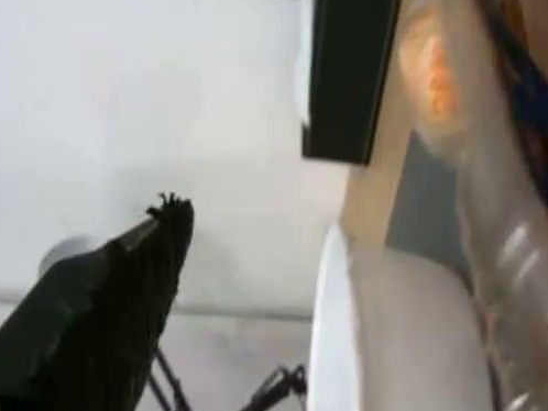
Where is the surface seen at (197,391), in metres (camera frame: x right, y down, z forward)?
(-0.154, 0.292, 1.166)

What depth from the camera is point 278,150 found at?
872 mm

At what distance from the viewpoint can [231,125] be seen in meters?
0.853

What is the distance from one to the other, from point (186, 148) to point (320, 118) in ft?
0.936

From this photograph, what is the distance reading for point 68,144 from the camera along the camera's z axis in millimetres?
887

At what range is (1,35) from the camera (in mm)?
792

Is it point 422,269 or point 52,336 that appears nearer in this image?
point 52,336

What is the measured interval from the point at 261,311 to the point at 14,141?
0.475 meters

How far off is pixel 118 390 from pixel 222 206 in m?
0.843

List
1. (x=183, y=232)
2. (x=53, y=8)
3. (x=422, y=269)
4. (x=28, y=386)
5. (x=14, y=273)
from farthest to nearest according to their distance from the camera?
(x=14, y=273) > (x=53, y=8) > (x=422, y=269) > (x=183, y=232) > (x=28, y=386)

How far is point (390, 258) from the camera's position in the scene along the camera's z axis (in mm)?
342

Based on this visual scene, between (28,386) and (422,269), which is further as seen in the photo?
(422,269)

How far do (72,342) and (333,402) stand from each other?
414 millimetres

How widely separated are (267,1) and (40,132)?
15.09 inches

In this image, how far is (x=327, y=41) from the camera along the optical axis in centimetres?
61.6

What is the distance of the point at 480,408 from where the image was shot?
29.3cm

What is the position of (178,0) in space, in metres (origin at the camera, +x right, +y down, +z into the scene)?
(-0.122, -0.206, 0.750)

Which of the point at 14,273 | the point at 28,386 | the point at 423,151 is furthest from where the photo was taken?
the point at 14,273

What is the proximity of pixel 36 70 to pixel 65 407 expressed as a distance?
0.806 m

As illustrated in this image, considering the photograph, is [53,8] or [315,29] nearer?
[315,29]

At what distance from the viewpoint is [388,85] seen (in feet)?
2.088

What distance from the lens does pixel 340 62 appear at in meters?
0.631

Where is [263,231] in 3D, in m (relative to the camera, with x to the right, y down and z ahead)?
(-0.015, 0.033, 0.971)
